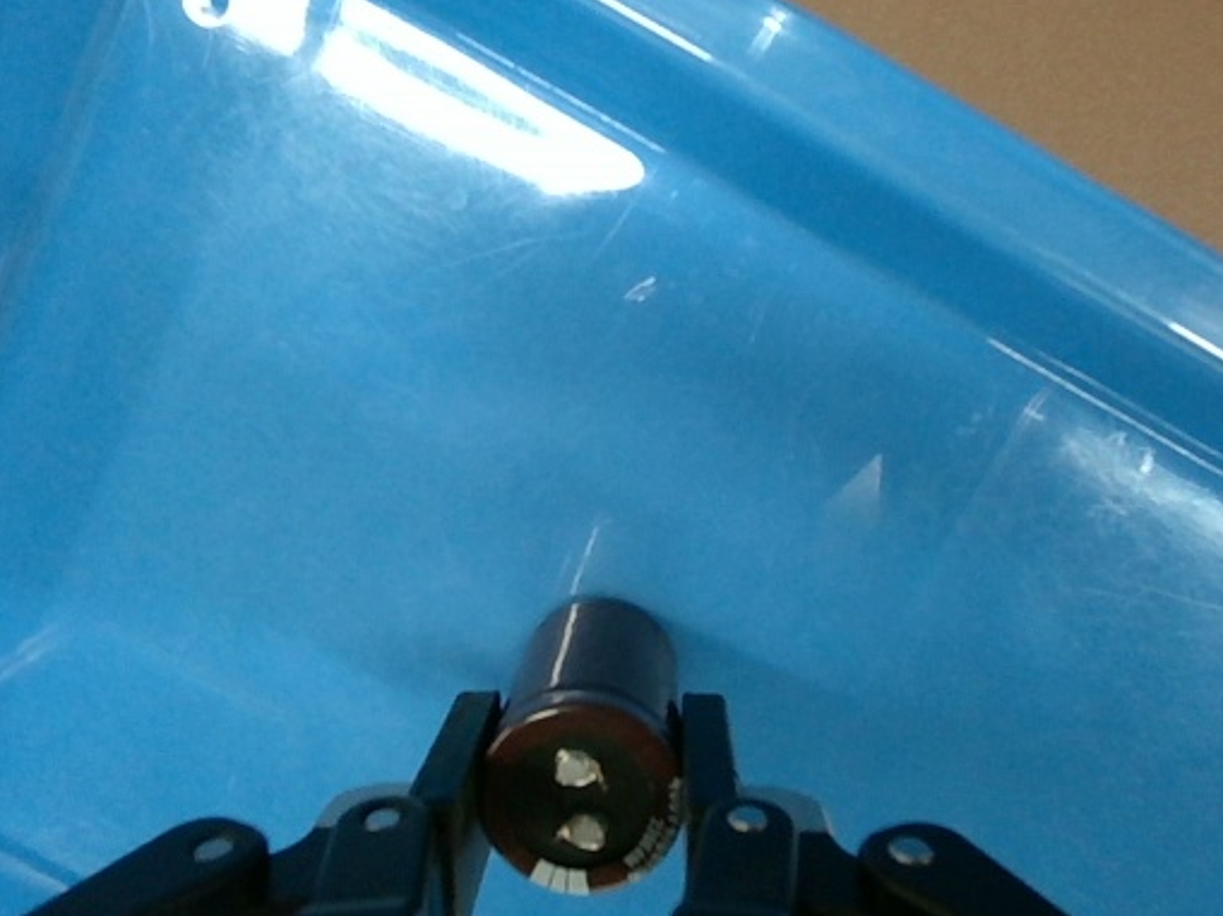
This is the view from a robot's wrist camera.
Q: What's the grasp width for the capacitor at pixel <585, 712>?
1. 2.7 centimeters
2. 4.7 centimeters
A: 1
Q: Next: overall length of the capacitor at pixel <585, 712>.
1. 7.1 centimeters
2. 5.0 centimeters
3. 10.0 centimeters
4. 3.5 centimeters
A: 2
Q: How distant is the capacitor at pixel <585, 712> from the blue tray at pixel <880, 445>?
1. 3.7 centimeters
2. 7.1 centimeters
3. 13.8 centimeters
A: 2
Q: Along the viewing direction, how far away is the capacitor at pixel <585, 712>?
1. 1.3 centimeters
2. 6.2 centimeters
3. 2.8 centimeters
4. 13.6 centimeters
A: 4
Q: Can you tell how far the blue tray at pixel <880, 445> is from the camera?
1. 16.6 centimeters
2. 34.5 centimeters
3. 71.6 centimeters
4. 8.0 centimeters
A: 1
